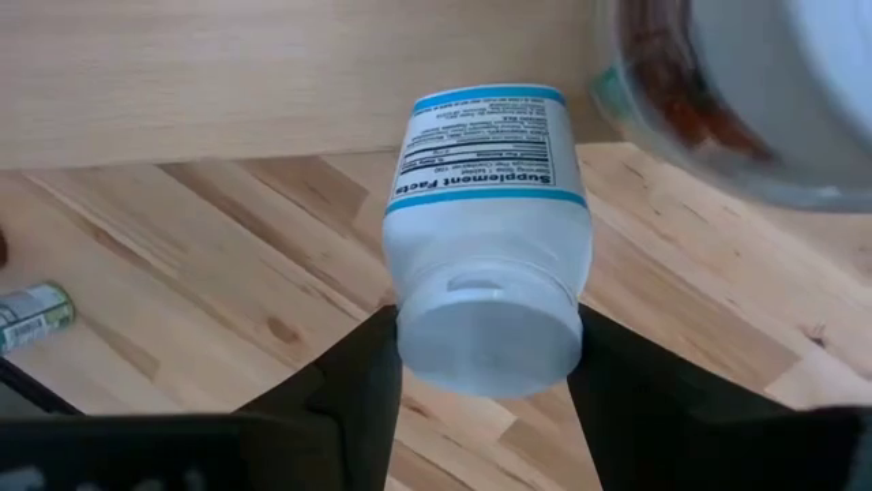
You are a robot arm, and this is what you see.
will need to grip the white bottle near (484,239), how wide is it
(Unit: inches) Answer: 1.7 in
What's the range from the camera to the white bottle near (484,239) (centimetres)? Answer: 8.6 cm
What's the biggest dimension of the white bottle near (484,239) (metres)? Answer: 0.072 m
